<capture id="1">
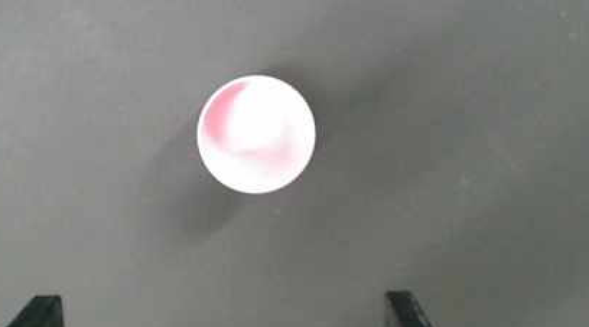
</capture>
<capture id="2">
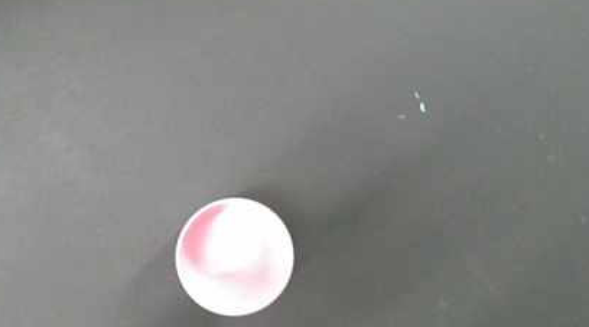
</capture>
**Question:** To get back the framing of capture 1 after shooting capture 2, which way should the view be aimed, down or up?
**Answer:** down

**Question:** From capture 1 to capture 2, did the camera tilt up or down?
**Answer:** up

